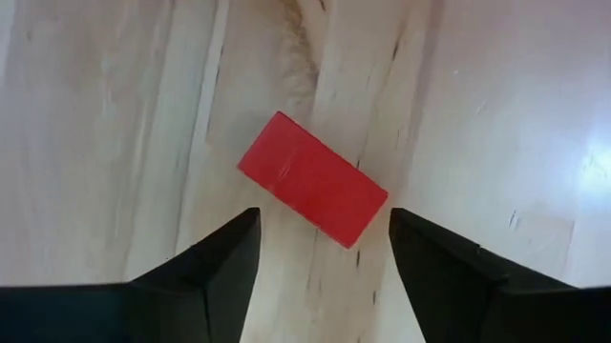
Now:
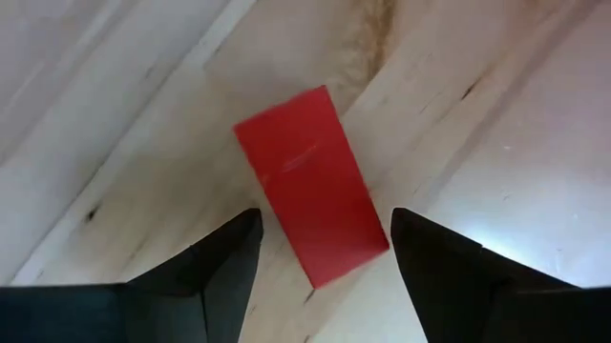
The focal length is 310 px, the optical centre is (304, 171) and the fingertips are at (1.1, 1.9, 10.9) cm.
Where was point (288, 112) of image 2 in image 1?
[266, 138]
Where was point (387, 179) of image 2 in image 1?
[368, 148]
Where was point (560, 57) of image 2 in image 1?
out of view
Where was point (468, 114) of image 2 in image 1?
[407, 66]
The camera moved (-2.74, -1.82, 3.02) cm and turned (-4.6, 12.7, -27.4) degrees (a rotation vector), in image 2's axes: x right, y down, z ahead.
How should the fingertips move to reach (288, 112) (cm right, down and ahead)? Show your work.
Match in image 1: (266, 138)
Lens distortion: small
Without the rotation = (266, 138) rotated by (4.6, -12.7, 27.4) degrees = (222, 80)
Parallax in x = 222 - 288 = -66 px
Pixels from centre = 222 - 304 = -82 px
Depth = (focal length * move right - pixels from centre * move ahead) / parallax = (310 * (-2.74) - (-82) * 3.02) / (-66) = (-849.4 - (-247.64)) / (-66) = -601.76 / (-66) = 9.1 cm
Right of the camera = (x - centre x) * depth / focal length = (288 - 304) * 9.1 / 310 = -0.5 cm
Down from the camera = (y - centre y) * depth / focal length = (112 - 171) * 9.1 / 310 = -1.7 cm
Offset = (right, down, depth) - fingertips = (-0.5, -1.7, 9.1) - (1.1, 1.9, 10.9) = (-1.6, -3.6, -1.8) cm
Is that point where the fingertips would close? no
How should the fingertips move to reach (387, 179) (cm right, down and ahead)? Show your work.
Match in image 1: (368, 148)
Lens distortion: small
Without the rotation = (368, 148) rotated by (4.6, -12.7, 27.4) degrees = (310, 140)
Parallax in x = 310 - 387 = -77 px
Pixels from centre = 310 - 304 = 6 px
Depth = (focal length * move right - pixels from centre * move ahead) / parallax = (310 * (-2.74) - 6 * 3.02) / (-77) = (-849.4 - 18.12) / (-77) = -867.52 / (-77) = 11.3 cm
Right of the camera = (x - centre x) * depth / focal length = (387 - 304) * 11.3 / 310 = 3.0 cm
Down from the camera = (y - centre y) * depth / focal length = (179 - 171) * 11.3 / 310 = 0.3 cm
Offset = (right, down, depth) - fingertips = (3.0, 0.3, 11.3) - (1.1, 1.9, 10.9) = (1.9, -1.6, 0.4) cm
Is that point where the fingertips would close? maybe
